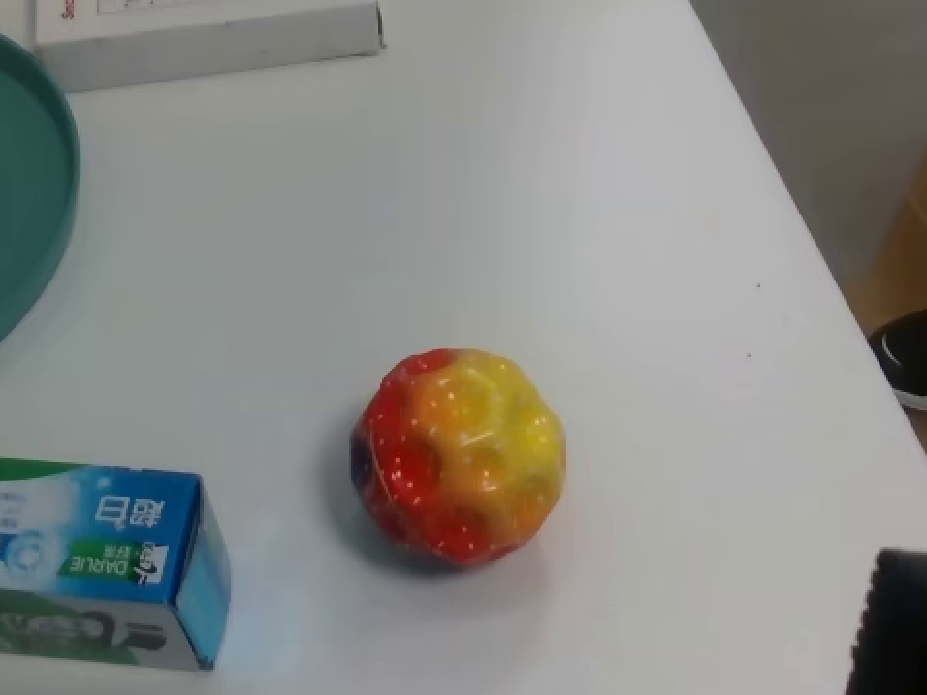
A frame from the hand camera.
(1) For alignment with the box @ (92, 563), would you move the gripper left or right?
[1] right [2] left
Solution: 2
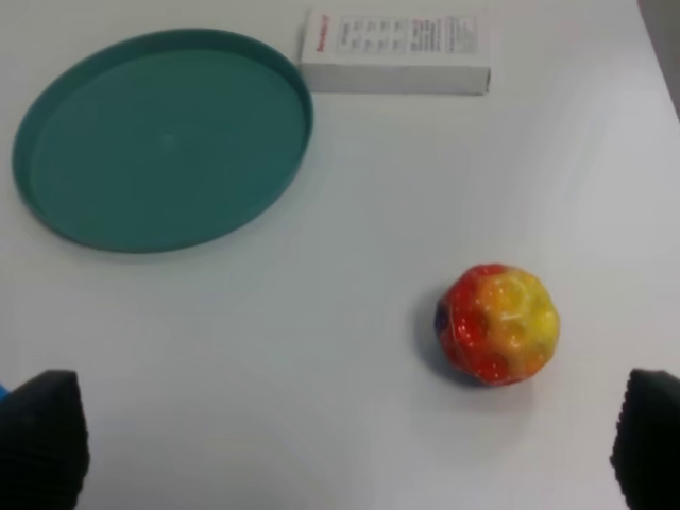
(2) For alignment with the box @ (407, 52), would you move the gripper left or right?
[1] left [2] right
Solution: 2
